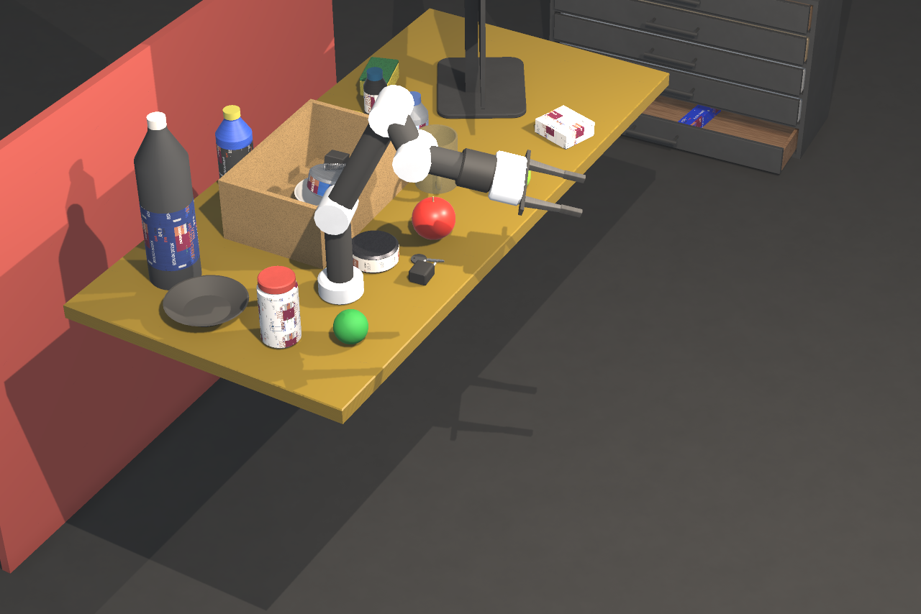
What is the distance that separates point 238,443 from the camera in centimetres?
396.0

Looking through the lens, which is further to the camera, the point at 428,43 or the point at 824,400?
the point at 824,400

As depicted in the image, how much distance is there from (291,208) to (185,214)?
0.183 meters

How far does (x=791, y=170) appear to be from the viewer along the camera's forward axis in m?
4.775

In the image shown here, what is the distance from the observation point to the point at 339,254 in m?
3.064

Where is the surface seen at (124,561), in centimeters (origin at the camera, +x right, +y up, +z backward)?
(-65.5, -49.8, -368.3)

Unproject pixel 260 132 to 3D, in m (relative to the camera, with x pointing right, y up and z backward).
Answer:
(-0.421, 0.368, -3.977)

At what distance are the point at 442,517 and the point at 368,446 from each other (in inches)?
10.42

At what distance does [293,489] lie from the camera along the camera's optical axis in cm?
384.4

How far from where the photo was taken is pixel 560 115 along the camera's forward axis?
3.524 meters

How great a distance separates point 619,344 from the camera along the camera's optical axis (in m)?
4.215

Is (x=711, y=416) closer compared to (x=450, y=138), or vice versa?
(x=450, y=138)

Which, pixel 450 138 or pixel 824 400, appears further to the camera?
pixel 824 400

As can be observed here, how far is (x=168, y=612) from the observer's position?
3573 millimetres

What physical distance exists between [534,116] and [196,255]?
779 mm

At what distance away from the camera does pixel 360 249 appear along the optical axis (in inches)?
125.04

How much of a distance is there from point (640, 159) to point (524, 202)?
6.547ft
